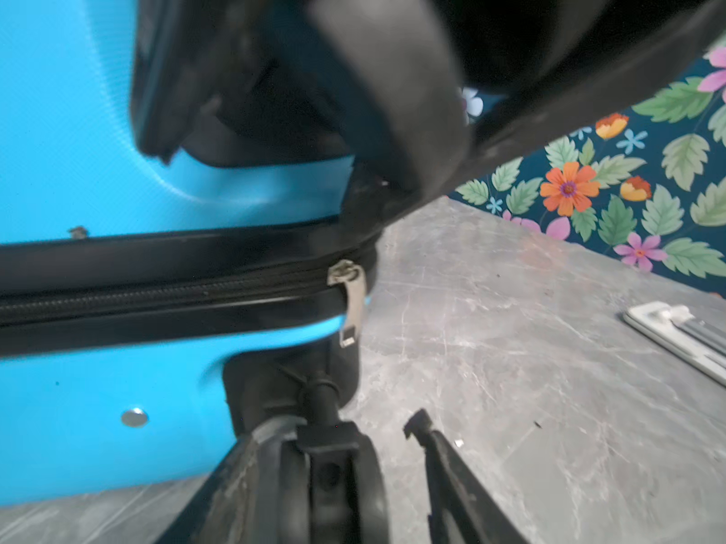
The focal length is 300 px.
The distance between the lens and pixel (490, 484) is 0.197 m.
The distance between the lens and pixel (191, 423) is 0.130 m.
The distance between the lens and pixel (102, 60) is 0.070 m.
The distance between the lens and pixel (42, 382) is 0.101 m.
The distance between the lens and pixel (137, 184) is 0.084 m.
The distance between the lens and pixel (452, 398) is 0.249 m.
